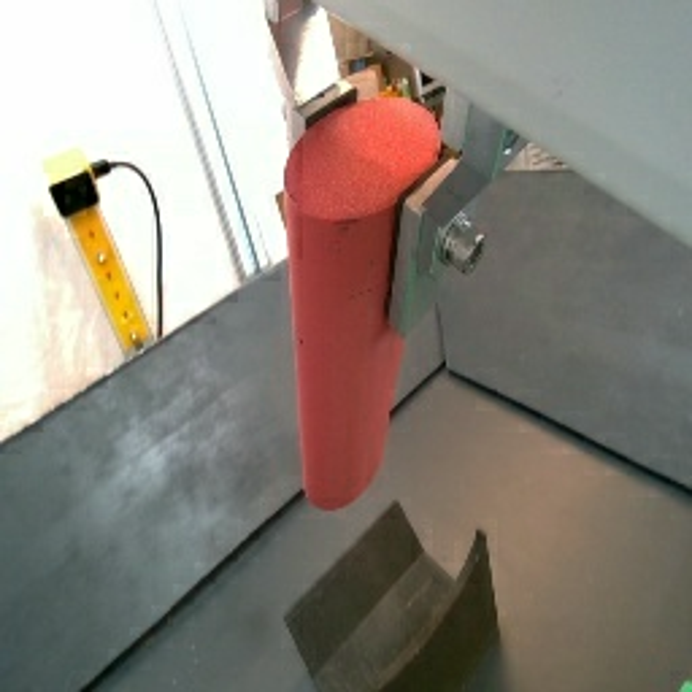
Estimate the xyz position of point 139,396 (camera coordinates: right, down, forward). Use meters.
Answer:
(-0.221, 0.039, 0.468)

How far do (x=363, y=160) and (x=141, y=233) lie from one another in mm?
525

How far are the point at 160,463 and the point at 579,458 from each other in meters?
0.416

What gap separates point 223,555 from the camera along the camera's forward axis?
1.411 ft

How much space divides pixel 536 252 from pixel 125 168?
0.517 m

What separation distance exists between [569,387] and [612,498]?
0.304 ft

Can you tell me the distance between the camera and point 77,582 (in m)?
0.399

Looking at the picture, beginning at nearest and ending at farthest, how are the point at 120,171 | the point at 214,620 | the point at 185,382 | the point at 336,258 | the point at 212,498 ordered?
the point at 336,258 < the point at 214,620 < the point at 212,498 < the point at 185,382 < the point at 120,171

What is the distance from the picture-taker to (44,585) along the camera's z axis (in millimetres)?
393

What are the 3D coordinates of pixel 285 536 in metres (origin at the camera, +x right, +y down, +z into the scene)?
(-0.055, 0.146, 0.438)

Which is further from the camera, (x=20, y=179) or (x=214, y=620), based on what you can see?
(x=20, y=179)

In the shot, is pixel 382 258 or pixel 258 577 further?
pixel 258 577

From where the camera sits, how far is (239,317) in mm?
521

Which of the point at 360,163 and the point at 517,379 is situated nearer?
the point at 360,163

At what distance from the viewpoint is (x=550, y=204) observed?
48.0cm

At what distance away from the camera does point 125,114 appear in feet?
1.786

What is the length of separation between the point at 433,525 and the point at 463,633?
0.111 metres

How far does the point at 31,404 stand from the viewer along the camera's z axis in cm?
52.7

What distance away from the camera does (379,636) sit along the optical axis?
1.062 feet

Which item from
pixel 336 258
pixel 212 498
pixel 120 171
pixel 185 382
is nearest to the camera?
pixel 336 258

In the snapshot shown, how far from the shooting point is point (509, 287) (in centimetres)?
49.5

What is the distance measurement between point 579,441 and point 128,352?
51.5 centimetres

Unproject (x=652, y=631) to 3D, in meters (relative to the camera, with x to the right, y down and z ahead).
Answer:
(0.206, 0.139, 0.275)
